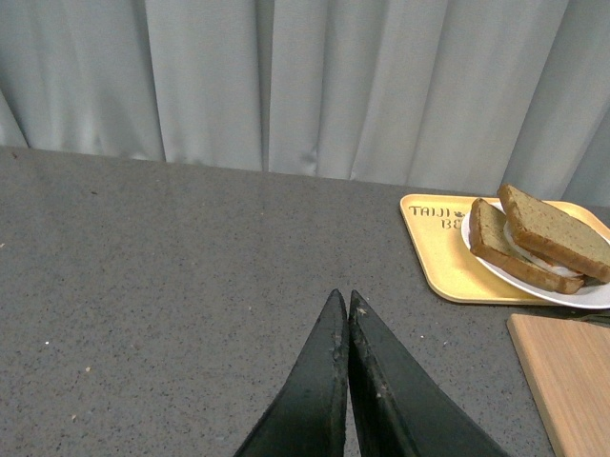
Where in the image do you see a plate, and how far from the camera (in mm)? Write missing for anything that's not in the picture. (x=583, y=296), 425 mm
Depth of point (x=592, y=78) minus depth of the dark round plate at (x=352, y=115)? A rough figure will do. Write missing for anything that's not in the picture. missing
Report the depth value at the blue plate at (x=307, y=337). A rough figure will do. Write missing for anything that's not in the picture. missing
